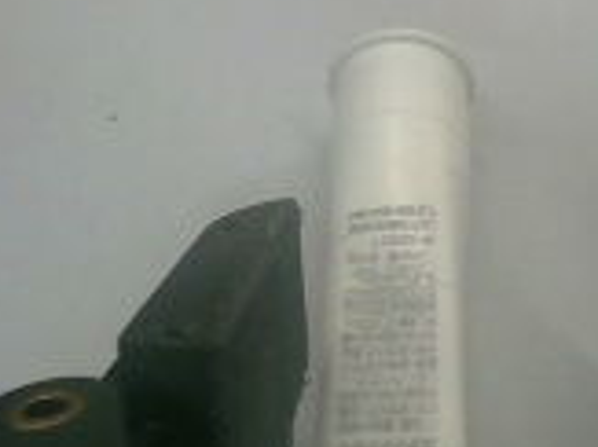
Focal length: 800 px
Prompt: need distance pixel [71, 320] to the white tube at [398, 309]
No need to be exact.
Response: I get 6 centimetres.

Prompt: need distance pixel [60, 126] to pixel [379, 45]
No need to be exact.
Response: I get 7 centimetres.

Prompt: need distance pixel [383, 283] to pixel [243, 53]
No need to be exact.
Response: I get 8 centimetres.

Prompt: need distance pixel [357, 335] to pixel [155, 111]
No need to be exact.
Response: I get 8 centimetres.

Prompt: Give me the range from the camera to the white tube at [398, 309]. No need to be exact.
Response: Close to 11 centimetres.

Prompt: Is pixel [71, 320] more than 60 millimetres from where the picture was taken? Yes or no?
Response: Yes.

